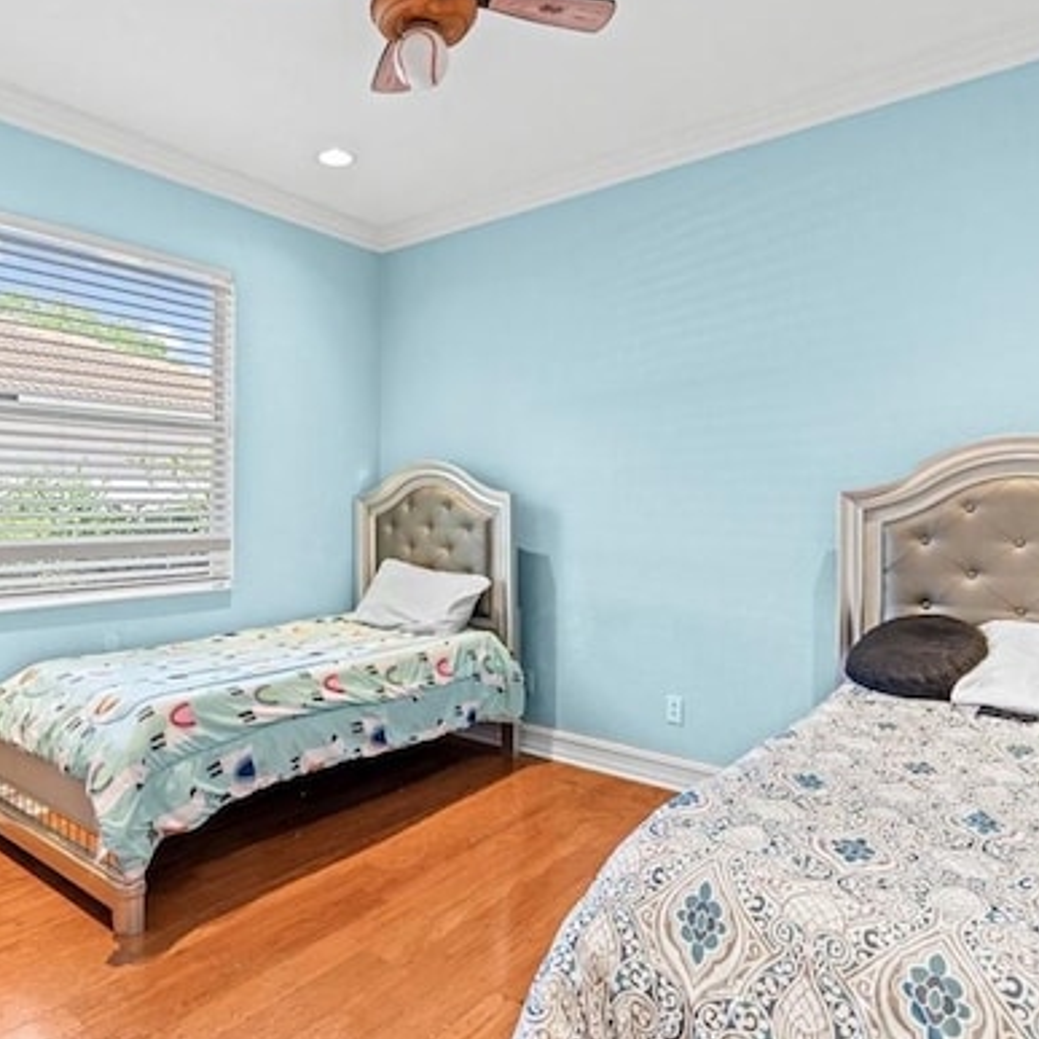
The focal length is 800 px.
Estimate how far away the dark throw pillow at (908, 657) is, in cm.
222.1
